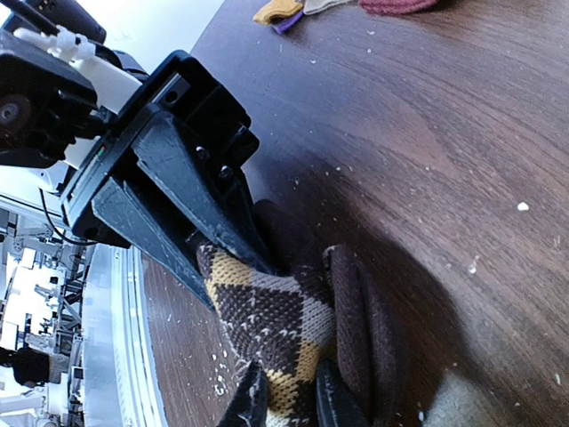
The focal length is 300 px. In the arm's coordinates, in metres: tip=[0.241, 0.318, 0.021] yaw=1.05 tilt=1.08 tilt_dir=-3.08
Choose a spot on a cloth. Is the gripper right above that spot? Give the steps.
Cloth: at (281, 324)
Spot straight below the gripper: (339, 366)
Gap right in the picture ≈ 0.010 m (measured in the arm's xy plane; from this camera angle, the point appears left of the landing spot)
Gap up in the picture ≈ 0.017 m
Picture right, in the arm's axes = (cos(yaw), sin(yaw)) = (cos(1.05), sin(1.05)) = (0.498, 0.867)
Picture up, in the arm's axes = (-sin(yaw), cos(yaw)) = (-0.867, 0.498)
Move = gap right * picture right + gap up * picture up = 0.010 * (0.498, 0.867) + 0.017 * (-0.867, 0.498) = (-0.010, 0.017) m
New position = tip + move = (0.241, 0.318) + (-0.010, 0.017) = (0.231, 0.335) m
Length of the move = sqrt((-0.010)^2 + 0.017^2) = 0.01972 m
Lined up (within 0.02 m)? 0.01972 < 0.02, so yes
